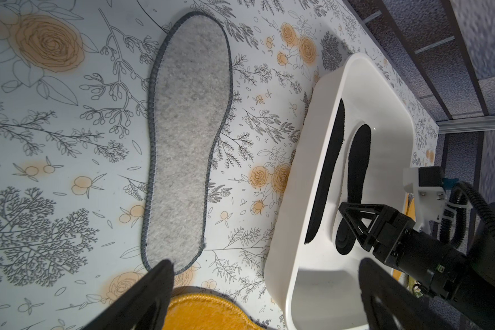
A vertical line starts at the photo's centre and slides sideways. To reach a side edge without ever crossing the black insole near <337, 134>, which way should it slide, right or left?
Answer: Left
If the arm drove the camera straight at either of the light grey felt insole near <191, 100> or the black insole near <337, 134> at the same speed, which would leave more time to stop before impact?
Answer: The black insole
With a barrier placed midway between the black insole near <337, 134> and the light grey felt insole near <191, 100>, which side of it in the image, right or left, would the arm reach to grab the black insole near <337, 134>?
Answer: Right
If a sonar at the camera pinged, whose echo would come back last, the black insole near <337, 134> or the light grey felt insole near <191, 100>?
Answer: The black insole
